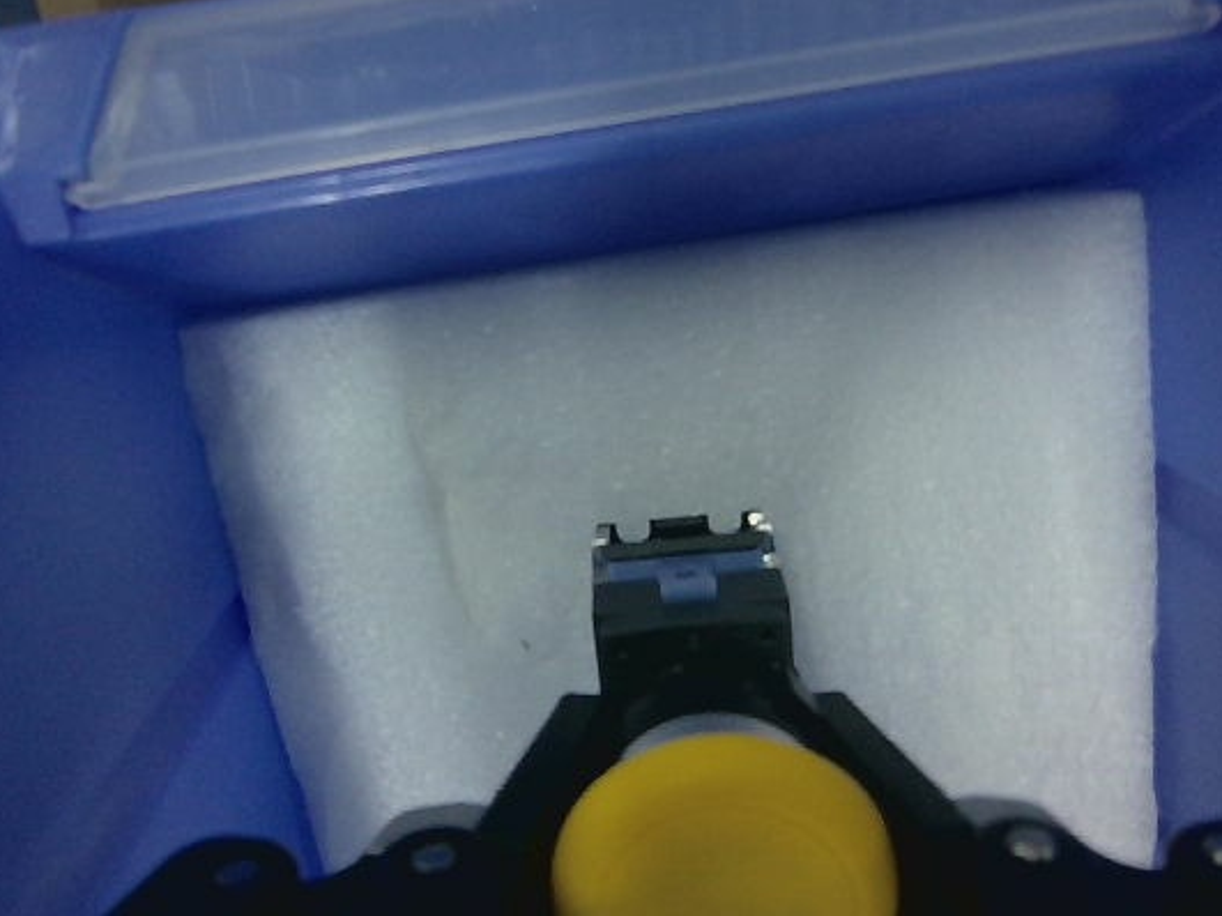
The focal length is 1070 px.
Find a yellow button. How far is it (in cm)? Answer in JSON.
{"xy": [723, 850], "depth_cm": 10.6}
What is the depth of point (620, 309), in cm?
18.7
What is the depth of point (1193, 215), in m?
0.17
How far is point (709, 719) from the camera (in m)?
0.13
